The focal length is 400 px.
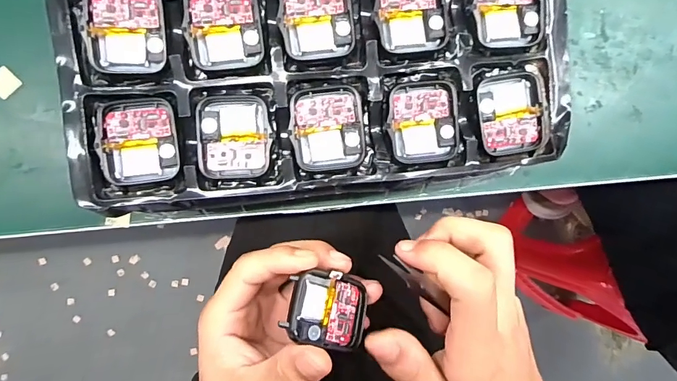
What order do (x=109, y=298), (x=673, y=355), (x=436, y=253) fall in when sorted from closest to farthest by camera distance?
(x=436, y=253) → (x=673, y=355) → (x=109, y=298)

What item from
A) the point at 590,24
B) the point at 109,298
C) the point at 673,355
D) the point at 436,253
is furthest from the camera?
the point at 109,298

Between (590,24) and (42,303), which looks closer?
(590,24)

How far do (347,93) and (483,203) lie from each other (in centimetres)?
91.5

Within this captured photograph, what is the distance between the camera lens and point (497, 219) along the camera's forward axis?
40.18 inches

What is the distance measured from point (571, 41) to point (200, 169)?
0.26 m

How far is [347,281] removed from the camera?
0.21 m

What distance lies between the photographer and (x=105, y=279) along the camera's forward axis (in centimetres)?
93.3

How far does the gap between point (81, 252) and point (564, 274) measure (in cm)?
106.0

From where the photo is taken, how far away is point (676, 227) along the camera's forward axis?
0.46 metres

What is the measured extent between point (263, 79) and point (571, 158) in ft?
0.72

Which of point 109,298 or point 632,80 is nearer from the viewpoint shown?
point 632,80

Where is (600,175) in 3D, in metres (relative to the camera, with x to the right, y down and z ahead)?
(0.187, -0.010, 0.284)

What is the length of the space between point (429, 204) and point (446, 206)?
4.7cm

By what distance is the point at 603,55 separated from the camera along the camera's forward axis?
0.923 ft

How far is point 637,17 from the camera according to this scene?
0.929 feet

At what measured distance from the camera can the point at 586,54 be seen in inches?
11.05

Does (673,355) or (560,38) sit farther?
(673,355)

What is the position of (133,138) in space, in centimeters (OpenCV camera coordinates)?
(-10.4, -2.6, 20.1)

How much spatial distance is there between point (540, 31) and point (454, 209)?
0.85 metres

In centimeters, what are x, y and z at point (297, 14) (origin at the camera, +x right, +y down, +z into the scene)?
(-2.1, -9.1, 20.7)

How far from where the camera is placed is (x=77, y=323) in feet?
3.06

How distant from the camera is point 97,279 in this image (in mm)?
934
